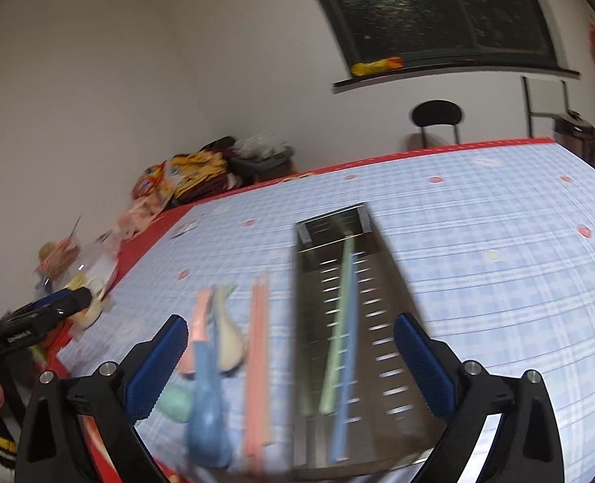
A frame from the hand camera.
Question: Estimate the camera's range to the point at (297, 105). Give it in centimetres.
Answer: Approximately 118.1 cm.

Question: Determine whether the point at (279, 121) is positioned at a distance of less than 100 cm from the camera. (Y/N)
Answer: N

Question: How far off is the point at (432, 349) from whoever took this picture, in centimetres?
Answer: About 7.6 cm from the camera.

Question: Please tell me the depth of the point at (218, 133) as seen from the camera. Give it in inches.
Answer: Somewhere near 53.7 in.

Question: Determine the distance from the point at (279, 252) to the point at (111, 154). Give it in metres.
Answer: ~0.898 m

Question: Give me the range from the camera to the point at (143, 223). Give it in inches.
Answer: The point at (143, 223) sits about 31.0 in away.

